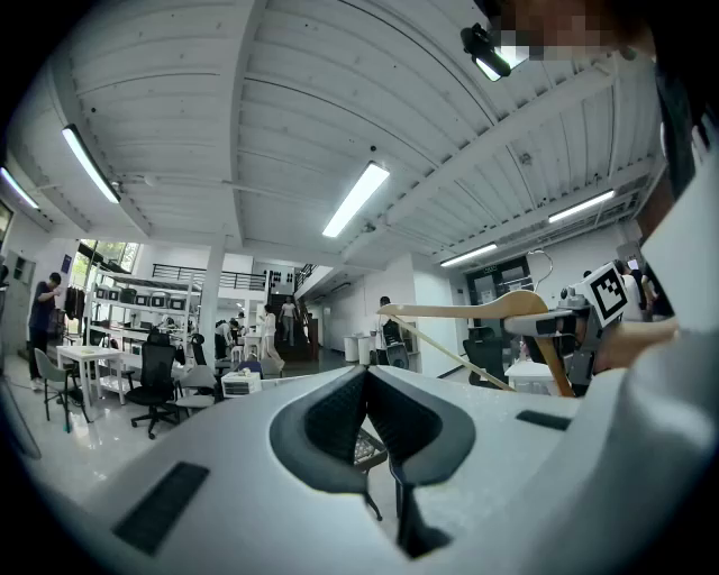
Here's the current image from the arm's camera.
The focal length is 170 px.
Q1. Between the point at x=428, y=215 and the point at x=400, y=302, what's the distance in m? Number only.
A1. 1.97

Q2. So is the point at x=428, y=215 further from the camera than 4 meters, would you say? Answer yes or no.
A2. No.

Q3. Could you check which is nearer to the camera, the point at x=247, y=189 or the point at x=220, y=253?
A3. point at x=247, y=189

